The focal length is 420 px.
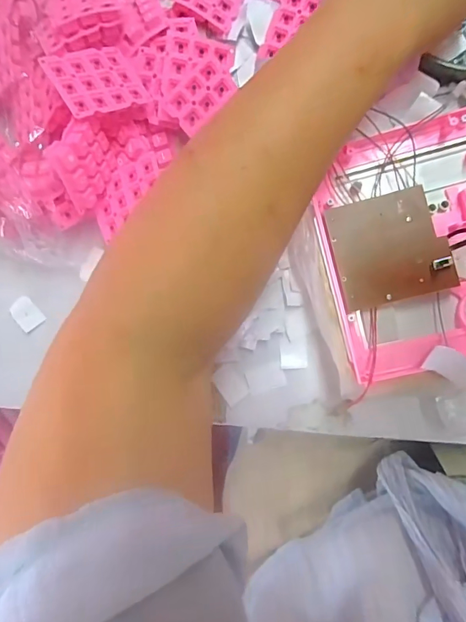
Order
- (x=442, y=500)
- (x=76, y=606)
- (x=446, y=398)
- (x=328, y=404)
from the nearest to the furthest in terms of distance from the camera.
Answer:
(x=76, y=606), (x=442, y=500), (x=446, y=398), (x=328, y=404)

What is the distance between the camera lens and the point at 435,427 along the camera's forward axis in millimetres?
316

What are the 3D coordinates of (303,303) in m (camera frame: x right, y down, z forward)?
(0.054, -0.006, 0.325)

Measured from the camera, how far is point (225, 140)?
196 mm

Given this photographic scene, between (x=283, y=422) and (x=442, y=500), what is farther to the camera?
(x=283, y=422)

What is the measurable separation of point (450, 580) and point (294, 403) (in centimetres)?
15.3

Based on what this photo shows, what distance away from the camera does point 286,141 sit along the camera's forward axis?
19.6 cm

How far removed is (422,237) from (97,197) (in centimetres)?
22.7

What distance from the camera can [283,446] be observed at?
0.391 m

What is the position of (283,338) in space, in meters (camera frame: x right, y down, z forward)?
(0.040, 0.021, 0.331)

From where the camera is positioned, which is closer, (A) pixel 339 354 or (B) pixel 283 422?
(A) pixel 339 354

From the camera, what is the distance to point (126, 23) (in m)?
0.314

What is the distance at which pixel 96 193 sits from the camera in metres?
0.299

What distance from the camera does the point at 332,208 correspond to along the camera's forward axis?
29.1 cm

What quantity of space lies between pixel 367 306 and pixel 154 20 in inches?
10.32

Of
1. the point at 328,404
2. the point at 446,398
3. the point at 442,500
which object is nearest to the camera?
the point at 442,500

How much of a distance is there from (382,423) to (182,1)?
35.6 cm

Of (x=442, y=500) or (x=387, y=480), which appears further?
(x=387, y=480)

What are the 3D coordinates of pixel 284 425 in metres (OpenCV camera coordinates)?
(0.041, 0.090, 0.333)

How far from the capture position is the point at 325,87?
0.664 feet

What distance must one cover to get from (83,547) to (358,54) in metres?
0.235

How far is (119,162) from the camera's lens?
32.5cm

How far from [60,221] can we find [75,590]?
0.859 ft
